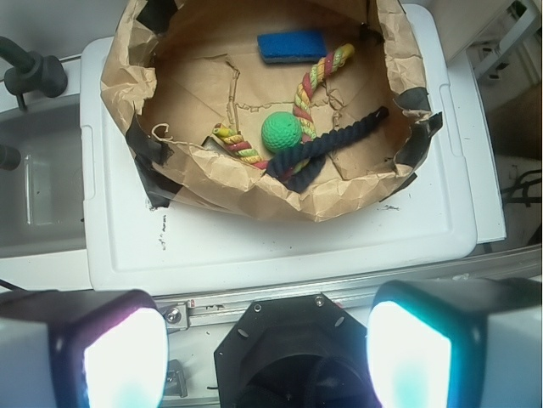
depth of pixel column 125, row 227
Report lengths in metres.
Approximately 0.289 m.
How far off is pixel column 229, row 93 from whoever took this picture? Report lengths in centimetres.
30.3 cm from the camera.
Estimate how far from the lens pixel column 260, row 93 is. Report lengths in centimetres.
About 30.4 cm.
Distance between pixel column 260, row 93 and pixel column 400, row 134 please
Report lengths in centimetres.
About 15.2 cm apart.
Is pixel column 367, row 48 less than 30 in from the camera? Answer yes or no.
Yes.
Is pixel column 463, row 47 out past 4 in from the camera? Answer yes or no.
Yes.
